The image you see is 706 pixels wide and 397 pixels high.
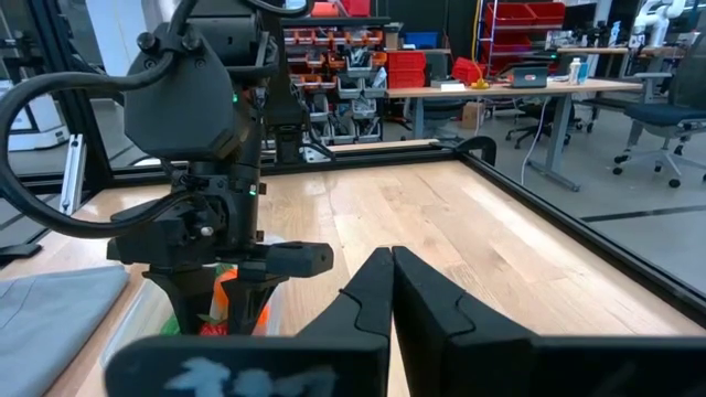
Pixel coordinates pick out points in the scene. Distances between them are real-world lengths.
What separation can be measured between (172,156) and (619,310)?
421 millimetres

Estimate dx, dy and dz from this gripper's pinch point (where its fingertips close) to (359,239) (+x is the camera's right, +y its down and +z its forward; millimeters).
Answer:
(-6, 35, 381)

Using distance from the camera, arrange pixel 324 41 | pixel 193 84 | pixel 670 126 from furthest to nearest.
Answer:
pixel 670 126, pixel 324 41, pixel 193 84

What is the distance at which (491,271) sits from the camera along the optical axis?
0.41m

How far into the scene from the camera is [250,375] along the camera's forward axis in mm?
35

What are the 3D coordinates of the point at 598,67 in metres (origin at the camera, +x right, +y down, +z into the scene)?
(2.528, -1.386, 3.668)

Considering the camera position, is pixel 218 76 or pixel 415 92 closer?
pixel 218 76

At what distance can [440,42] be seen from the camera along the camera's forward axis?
424.3cm

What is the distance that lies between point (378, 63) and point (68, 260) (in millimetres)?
2227

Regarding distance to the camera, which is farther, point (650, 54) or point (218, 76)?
point (650, 54)

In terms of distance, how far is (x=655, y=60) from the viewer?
11.137 ft

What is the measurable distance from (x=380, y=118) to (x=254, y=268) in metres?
2.36

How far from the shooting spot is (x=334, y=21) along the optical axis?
233.8cm

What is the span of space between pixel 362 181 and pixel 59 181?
0.57 meters

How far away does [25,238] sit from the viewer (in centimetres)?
50.6

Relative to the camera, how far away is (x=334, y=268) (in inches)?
16.84

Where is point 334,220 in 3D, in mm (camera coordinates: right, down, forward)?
(-32, 29, 543)

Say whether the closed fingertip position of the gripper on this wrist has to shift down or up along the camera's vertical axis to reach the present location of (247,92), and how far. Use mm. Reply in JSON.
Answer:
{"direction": "up", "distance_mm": 96}

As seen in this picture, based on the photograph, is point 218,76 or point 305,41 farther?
point 305,41

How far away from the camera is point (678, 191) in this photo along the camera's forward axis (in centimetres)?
287.6

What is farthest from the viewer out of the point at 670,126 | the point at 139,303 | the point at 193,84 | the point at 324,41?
the point at 670,126

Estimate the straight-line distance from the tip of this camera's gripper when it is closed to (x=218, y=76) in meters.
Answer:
0.17

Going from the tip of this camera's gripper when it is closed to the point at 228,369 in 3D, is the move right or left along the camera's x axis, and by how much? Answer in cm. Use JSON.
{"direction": "left", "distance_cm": 2.3}

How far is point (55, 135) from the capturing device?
3.61 meters

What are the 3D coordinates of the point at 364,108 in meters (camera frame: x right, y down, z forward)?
(0.060, -0.621, 2.398)

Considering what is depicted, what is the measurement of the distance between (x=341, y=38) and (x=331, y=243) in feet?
7.15

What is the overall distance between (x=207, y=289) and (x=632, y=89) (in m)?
3.78
